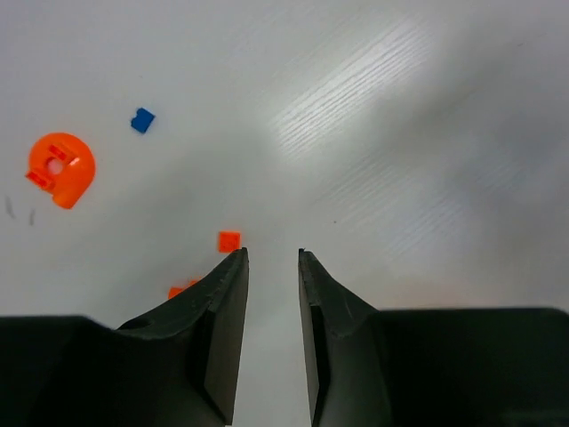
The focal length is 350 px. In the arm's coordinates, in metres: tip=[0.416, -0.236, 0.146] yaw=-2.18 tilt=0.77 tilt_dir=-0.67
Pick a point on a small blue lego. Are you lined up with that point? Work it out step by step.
Small blue lego: pixel (140, 122)
Where the gripper would land, going straight down: (268, 220)
Offset right in the picture ≈ -0.093 m
Offset up in the picture ≈ 0.075 m
Picture right, in the arm's axes = (cos(yaw), sin(yaw)) = (cos(-2.18), sin(-2.18)) = (-0.572, -0.820)
Picture up, in the arm's axes = (-sin(yaw), cos(yaw)) = (0.820, -0.572)
Move = offset right * picture right + offset up * picture up = -0.093 * (-0.572, -0.820) + 0.075 * (0.820, -0.572) = (0.115, 0.033) m
New position = tip + move = (0.416, -0.236) + (0.115, 0.033) = (0.531, -0.203) m
Length of the move = sqrt(0.115^2 + 0.033^2) = 0.120 m
Lined up (within 0.02 m)? 0.120 >= 0.02, so no
